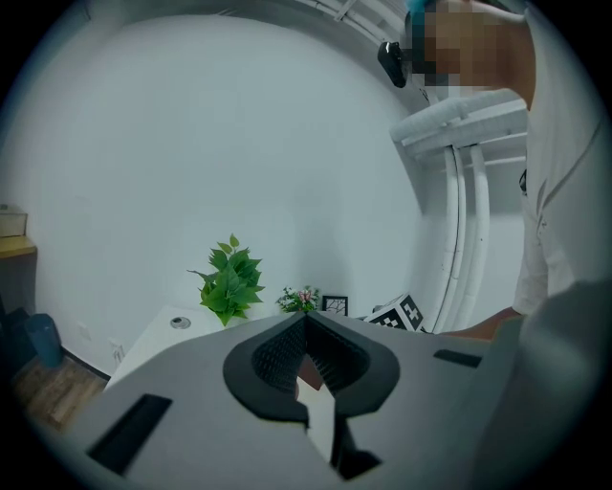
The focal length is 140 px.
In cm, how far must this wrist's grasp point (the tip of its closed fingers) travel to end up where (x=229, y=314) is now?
32.2

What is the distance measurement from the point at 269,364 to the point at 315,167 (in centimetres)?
68.0

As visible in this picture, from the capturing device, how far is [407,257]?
0.961m

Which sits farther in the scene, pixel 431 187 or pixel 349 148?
pixel 431 187

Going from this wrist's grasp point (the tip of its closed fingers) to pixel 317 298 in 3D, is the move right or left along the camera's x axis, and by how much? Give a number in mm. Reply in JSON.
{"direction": "right", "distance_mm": 43}

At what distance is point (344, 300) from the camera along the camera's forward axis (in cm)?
72.0

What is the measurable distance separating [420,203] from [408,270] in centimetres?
57.5

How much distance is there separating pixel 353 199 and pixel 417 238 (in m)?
0.766

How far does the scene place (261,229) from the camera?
0.539 m

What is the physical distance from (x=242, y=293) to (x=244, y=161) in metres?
0.471

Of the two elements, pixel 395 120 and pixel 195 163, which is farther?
pixel 395 120

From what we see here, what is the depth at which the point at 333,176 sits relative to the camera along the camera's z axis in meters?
0.646

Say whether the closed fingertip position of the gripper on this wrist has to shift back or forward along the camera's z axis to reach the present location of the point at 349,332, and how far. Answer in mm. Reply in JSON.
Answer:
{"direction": "back", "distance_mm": 37}

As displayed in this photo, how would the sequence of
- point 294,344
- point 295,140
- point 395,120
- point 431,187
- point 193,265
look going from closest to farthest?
point 294,344 < point 193,265 < point 295,140 < point 395,120 < point 431,187

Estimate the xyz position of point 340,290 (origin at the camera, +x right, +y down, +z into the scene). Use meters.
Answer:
(0.186, 0.244, 0.717)

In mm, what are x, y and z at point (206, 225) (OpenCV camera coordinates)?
(-353, -65, 456)

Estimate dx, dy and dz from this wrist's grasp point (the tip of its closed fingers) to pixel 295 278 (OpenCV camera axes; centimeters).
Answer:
(-4.7, 9.6, 50.3)

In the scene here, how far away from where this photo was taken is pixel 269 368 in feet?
0.206

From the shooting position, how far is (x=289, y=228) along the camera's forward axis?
58.3cm

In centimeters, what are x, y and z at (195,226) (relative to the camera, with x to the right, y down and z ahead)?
(-38.8, -6.1, 44.1)

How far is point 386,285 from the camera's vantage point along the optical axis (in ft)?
2.871

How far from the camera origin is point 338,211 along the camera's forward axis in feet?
2.206

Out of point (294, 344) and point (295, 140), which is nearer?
point (294, 344)

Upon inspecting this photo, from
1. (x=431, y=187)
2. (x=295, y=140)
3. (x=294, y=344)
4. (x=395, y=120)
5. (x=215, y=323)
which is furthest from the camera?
(x=431, y=187)

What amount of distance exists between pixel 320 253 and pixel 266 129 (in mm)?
590

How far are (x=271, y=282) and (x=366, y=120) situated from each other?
3.630 ft

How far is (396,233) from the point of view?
2.874 ft
